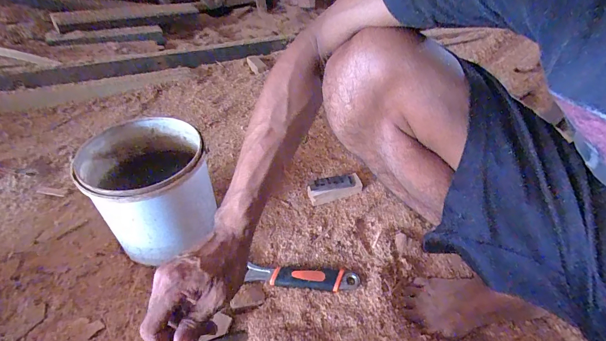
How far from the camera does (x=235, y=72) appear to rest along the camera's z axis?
1097mm

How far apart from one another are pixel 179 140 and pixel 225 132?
0.950ft

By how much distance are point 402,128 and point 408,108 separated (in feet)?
0.065

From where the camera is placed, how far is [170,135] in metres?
0.539

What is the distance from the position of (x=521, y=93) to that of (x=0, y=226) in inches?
48.85

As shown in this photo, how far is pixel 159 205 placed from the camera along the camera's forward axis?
0.423m

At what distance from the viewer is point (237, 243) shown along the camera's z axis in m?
0.318

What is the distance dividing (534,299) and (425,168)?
0.216 metres

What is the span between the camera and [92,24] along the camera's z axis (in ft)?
5.324

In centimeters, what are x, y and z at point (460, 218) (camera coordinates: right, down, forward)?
(16.1, 4.9, 31.4)

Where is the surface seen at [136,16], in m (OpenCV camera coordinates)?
(-0.810, -0.748, 1.500)

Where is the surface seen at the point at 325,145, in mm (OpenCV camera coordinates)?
(57, -62, 763)

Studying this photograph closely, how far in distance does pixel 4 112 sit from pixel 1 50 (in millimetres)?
333

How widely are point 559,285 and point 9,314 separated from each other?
72.3cm

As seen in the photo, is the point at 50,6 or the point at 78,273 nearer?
the point at 78,273

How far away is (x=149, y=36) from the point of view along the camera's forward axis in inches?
63.05

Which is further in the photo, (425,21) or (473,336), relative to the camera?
(473,336)

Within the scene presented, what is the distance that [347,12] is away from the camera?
27.8cm

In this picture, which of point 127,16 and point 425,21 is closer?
point 425,21

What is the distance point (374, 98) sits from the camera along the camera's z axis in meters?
0.279

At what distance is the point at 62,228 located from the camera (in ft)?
1.862

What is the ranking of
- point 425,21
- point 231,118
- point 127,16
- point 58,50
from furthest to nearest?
point 127,16
point 58,50
point 231,118
point 425,21

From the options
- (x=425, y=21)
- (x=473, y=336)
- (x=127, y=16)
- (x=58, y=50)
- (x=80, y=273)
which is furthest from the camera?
(x=127, y=16)
